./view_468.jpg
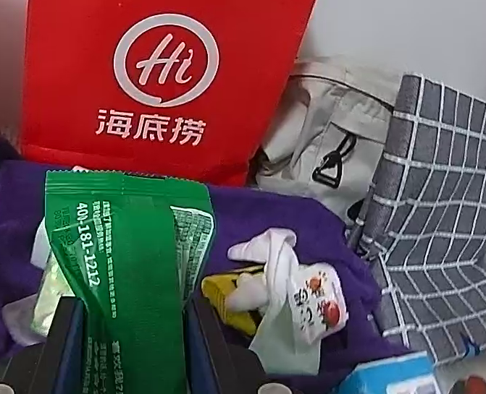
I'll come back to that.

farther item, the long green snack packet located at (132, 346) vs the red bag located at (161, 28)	The red bag.
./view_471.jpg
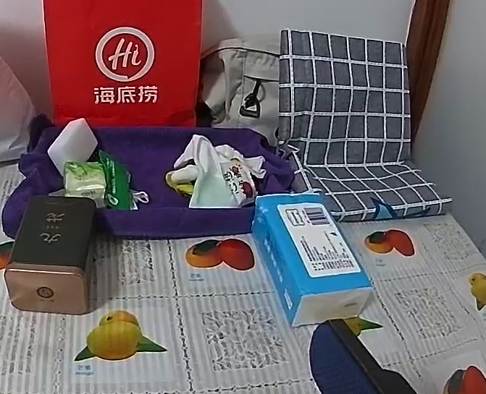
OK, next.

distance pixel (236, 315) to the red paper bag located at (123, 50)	15.6in.
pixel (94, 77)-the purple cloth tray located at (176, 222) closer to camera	The purple cloth tray located at (176, 222).
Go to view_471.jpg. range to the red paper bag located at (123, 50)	23.6in.
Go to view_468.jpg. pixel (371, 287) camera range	16.7in.
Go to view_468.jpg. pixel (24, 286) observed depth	12.2in.
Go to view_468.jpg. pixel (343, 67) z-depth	16.8in.
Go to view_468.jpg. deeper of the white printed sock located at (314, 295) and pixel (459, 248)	Pixel (459, 248).
